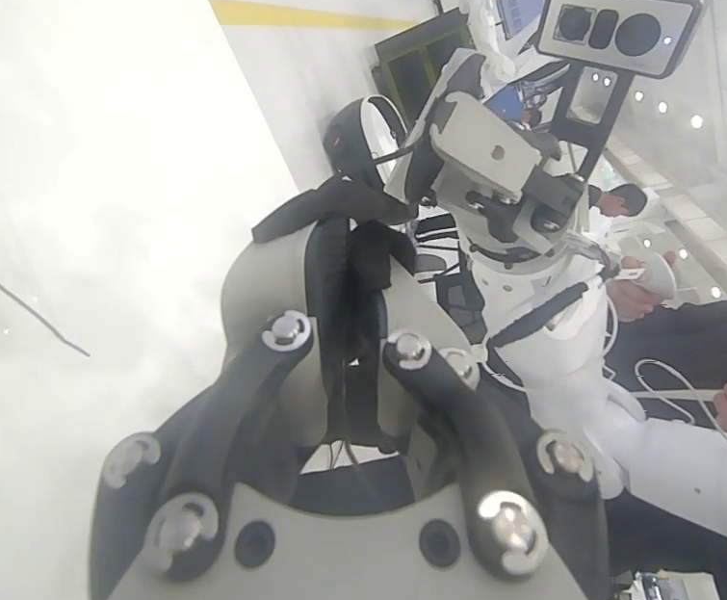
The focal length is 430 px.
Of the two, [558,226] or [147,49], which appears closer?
[558,226]

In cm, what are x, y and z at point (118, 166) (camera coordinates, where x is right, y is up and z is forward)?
(-21.8, 12.1, 36.4)

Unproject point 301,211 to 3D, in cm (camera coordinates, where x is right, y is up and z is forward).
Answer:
(-1.7, 2.5, 11.4)

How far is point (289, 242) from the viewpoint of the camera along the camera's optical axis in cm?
11.3

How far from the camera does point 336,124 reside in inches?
82.61

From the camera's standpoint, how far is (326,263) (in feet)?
0.383

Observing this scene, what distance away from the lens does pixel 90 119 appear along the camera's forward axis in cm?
34.4

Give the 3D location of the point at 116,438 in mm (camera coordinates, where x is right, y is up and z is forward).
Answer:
(-184, -99, 337)

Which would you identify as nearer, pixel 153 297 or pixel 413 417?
pixel 413 417

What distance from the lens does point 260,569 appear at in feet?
0.204

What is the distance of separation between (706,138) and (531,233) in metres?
7.681

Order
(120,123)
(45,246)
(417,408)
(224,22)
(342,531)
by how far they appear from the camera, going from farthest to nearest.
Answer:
(224,22) → (120,123) → (45,246) → (417,408) → (342,531)

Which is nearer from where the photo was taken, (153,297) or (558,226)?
(558,226)

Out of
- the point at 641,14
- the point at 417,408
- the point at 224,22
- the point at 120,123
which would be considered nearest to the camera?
the point at 417,408

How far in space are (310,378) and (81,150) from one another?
13.91 inches

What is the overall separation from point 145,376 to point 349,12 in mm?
3180

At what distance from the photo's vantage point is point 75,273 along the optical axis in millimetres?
321

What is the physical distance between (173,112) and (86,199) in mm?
152

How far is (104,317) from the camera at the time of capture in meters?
0.338

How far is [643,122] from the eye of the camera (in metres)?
6.396

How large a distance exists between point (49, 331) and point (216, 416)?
293 mm

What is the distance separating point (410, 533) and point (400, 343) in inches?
1.38

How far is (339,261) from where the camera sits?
121mm
